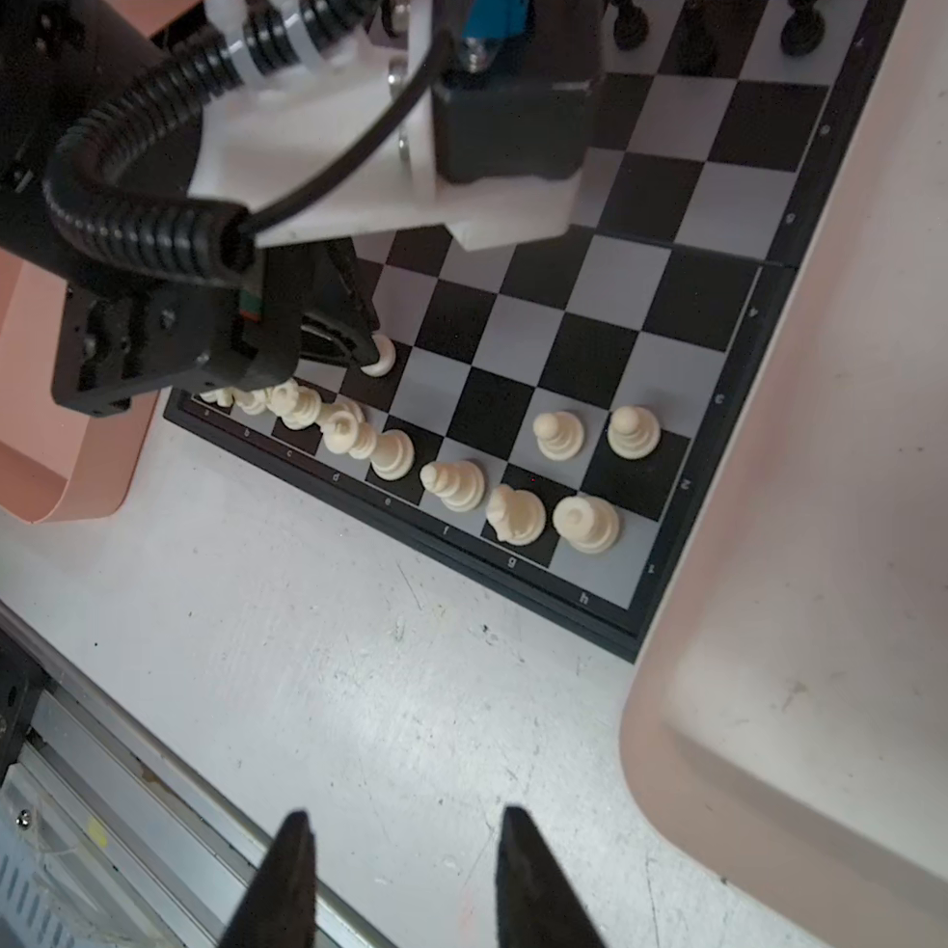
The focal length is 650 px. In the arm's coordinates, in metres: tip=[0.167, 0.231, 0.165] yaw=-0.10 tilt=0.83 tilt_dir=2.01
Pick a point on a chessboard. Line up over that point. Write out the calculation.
Chessboard: pixel (634, 311)
Going straight down, the gripper lands at: (606, 716)
Offset right in the picture ≈ 0.024 m
Offset up in the picture ≈ 0.126 m
Picture right, in the arm's axes = (cos(yaw), sin(yaw)) = (cos(-0.10), sin(-0.10)) = (0.995, -0.100)
Picture up, in the arm's axes = (-sin(yaw), cos(yaw)) = (0.100, 0.995)
Move = offset right × picture right + offset up × picture up = 0.024 × (0.995, -0.100) + 0.126 × (0.100, 0.995) = (0.036, 0.123) m
New position = tip + move = (0.167, 0.231) + (0.036, 0.123) = (0.203, 0.354) m
Length of the move = √(0.036² + 0.123²) = 0.128 m
Lined up before moving (within 0.02 m)? 0.128 ≥ 0.02, so no
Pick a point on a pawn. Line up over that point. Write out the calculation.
Pawn: pixel (634, 21)
Going straight down, the gripper lands at: (606, 716)
Offset right in the picture ≈ 0.033 m
Offset up in the picture ≈ 0.223 m
Picture right, in the arm's axes = (cos(yaw), sin(yaw)) = (cos(-0.10), sin(-0.10)) = (0.995, -0.100)
Picture up, in the arm's axes = (-sin(yaw), cos(yaw)) = (0.100, 0.995)
Move = offset right × picture right + offset up × picture up = 0.033 × (0.995, -0.100) + 0.223 × (0.100, 0.995) = (0.055, 0.219) m
New position = tip + move = (0.167, 0.231) + (0.055, 0.219) = (0.222, 0.450) m
Length of the move = √(0.055² + 0.219²) = 0.226 m
Lined up before moving (within 0.02 m)? 0.226 ≥ 0.02, so no
